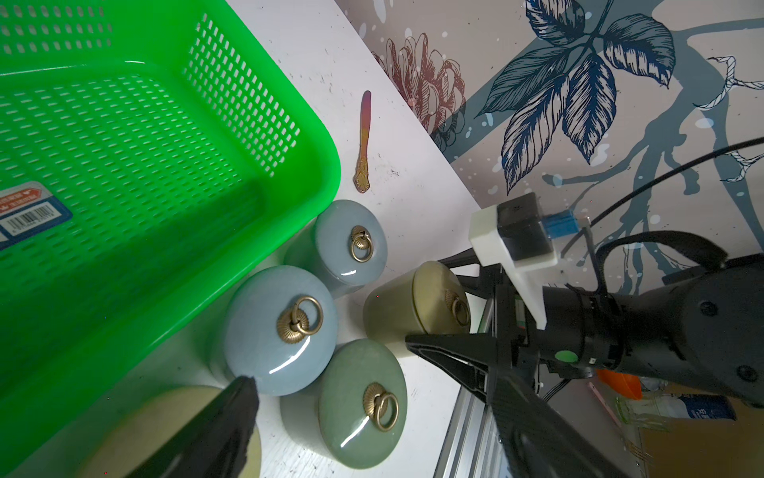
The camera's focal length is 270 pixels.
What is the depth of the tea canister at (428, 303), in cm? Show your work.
Physical span ≈ 11.2 cm
Edge pixels: (364, 328), (464, 290)
Span in pixels = √((464 − 364)² + (328 − 290)²) = 107 px
Distance = focal length × physical span ÷ span in pixels = 270 × 11.2 ÷ 107 = 28.3 cm
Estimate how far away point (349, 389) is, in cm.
19.2
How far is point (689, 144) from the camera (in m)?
0.458
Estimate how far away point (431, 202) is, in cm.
50.8
